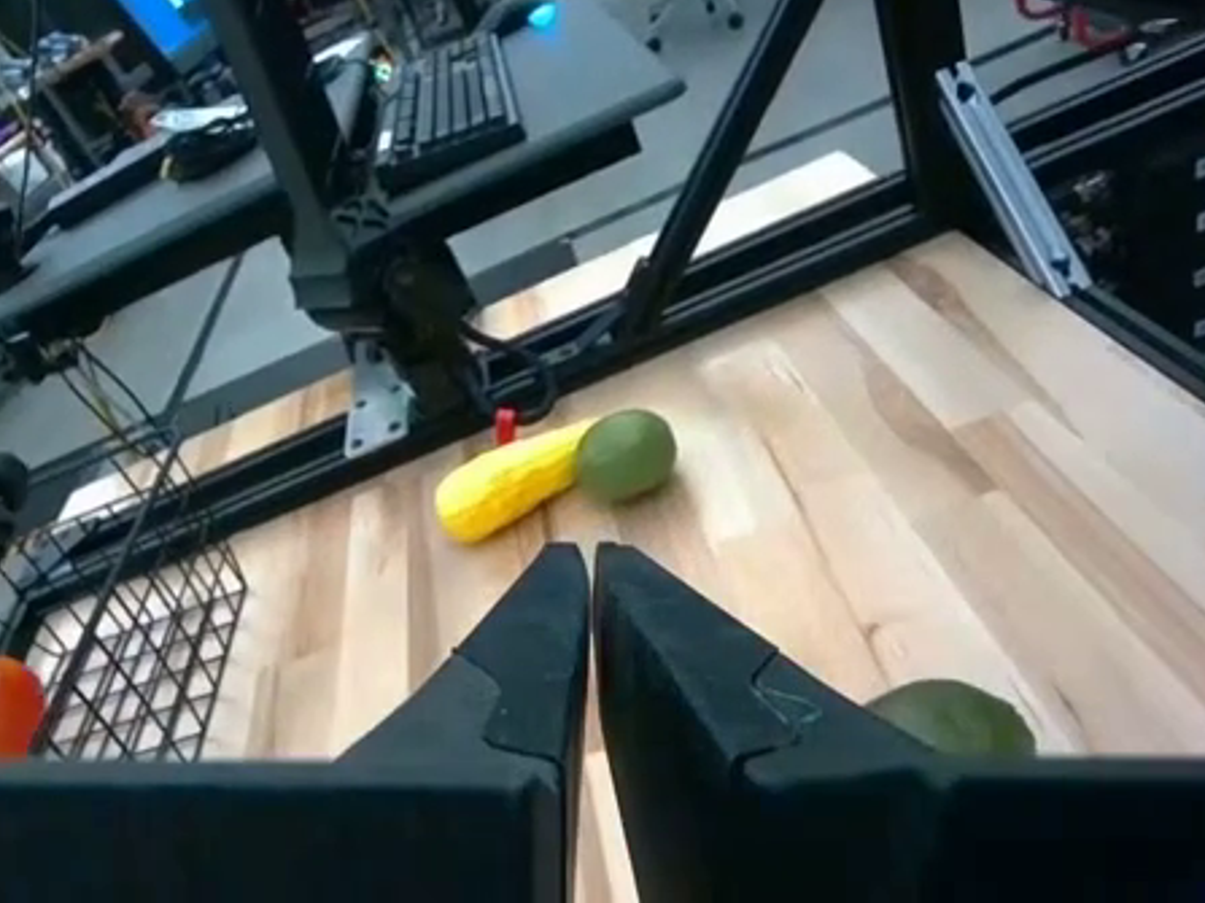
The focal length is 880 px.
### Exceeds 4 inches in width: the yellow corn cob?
No.

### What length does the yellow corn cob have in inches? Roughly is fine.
~4 inches.

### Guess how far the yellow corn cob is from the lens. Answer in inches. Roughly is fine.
~20 inches.

